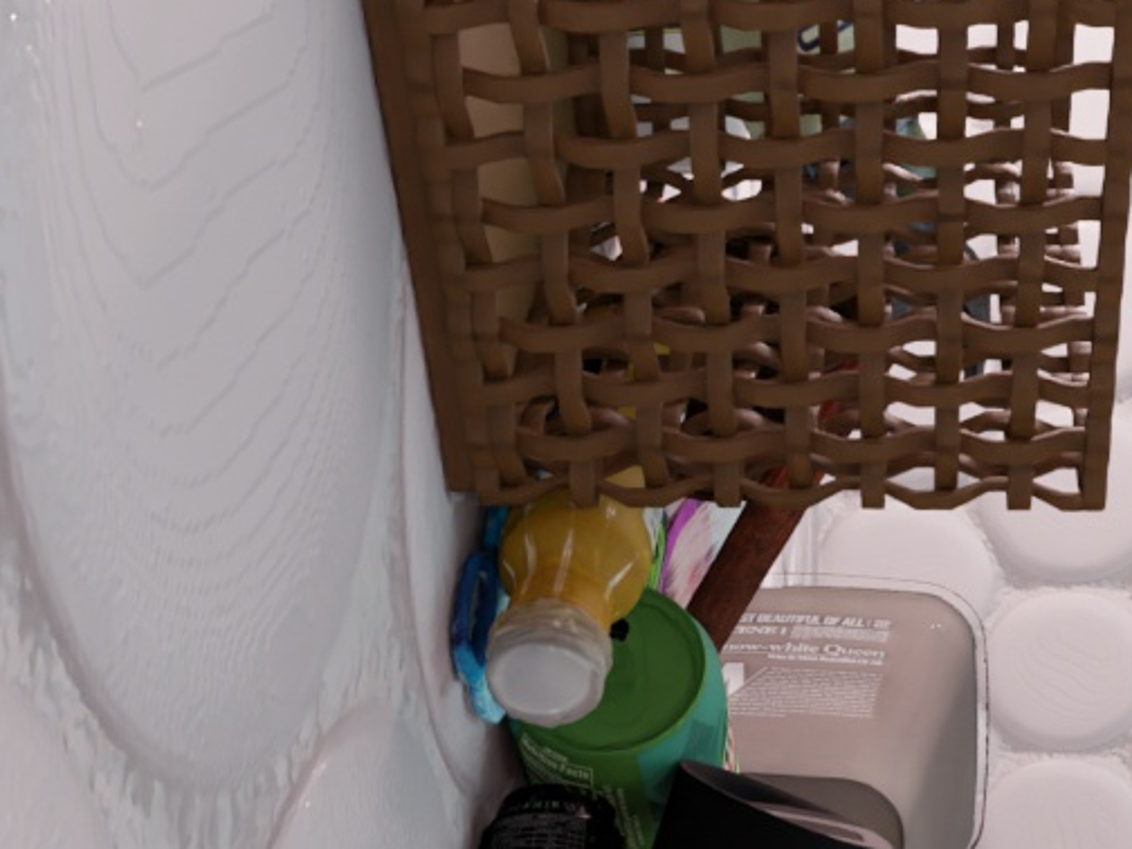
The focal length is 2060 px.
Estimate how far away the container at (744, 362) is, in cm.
100.0
